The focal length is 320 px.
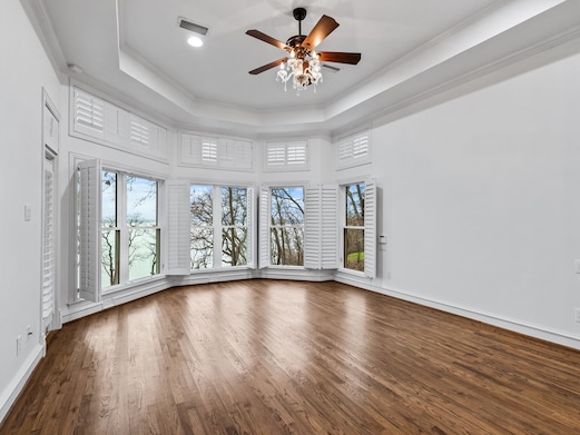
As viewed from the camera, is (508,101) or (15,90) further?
(508,101)

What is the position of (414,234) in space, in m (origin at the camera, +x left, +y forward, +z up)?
(-1.79, 4.54, -0.24)

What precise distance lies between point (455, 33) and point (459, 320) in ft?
10.5

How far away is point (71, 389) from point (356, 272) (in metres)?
4.38

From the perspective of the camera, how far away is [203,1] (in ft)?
10.1

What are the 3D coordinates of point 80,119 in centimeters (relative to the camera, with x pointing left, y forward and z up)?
(254, 393, 119)

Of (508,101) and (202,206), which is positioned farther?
(202,206)

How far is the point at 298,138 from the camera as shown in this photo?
20.6 feet

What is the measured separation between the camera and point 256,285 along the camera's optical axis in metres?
5.76

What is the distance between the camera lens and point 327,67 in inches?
152

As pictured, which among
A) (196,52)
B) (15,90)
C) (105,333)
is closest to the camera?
(15,90)

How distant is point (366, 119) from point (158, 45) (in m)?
3.31

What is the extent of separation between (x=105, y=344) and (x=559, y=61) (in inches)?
201

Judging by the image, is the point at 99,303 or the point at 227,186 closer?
the point at 99,303

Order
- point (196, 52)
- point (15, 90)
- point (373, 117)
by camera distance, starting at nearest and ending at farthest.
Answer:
point (15, 90) → point (196, 52) → point (373, 117)

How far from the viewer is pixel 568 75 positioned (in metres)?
2.98

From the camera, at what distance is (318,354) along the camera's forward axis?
9.11ft

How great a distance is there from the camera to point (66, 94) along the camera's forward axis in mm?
3737

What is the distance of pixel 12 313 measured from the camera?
7.05 feet

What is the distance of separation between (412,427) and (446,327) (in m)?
1.99

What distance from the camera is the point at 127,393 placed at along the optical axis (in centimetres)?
216

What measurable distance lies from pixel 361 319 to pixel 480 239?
1683mm

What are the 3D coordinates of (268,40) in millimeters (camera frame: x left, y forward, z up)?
(190, 2916, 1602)
